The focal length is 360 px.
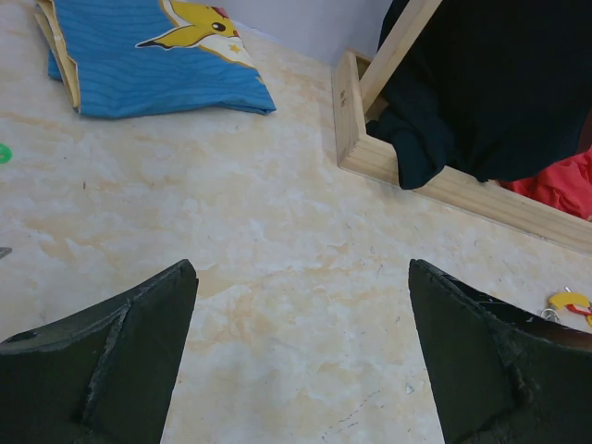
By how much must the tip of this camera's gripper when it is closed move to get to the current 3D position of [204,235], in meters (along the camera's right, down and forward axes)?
(-0.088, -0.007, 0.179)

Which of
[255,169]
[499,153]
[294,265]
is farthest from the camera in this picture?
[499,153]

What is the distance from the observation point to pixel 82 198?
0.300 metres

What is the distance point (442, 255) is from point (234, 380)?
0.302m

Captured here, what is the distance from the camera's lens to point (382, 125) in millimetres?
490

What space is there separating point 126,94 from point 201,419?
12.28 inches

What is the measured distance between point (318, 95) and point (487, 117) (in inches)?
9.44

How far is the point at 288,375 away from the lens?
28.3 cm

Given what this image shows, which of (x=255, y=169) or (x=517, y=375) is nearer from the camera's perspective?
(x=517, y=375)

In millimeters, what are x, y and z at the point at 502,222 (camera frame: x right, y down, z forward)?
(308, 0, 547)

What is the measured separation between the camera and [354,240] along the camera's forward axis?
0.402 metres

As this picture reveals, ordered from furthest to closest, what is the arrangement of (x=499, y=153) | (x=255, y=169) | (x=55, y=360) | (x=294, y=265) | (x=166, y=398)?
(x=499, y=153) > (x=255, y=169) > (x=294, y=265) > (x=166, y=398) > (x=55, y=360)

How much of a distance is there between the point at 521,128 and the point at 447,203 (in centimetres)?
13.6

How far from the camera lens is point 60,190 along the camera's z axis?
0.297m

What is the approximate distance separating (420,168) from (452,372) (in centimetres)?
36.6

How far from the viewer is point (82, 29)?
0.384 meters

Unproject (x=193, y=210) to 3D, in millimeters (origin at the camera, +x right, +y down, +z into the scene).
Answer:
(-100, -11, 339)

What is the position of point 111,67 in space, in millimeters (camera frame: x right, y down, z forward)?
(-193, -158, 365)

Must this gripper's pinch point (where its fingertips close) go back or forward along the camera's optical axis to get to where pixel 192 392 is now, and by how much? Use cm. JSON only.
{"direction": "forward", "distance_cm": 10.0}

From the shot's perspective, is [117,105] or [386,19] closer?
[117,105]

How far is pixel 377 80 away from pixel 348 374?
362 millimetres

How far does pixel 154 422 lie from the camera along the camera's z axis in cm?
10.8

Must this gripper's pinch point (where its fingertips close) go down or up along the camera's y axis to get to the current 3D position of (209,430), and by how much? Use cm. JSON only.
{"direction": "down", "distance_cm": 12.0}

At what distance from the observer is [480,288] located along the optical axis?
443mm

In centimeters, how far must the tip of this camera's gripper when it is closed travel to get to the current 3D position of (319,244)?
22.9

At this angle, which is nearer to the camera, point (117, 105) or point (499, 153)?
point (117, 105)

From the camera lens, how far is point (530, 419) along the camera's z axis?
0.070 m
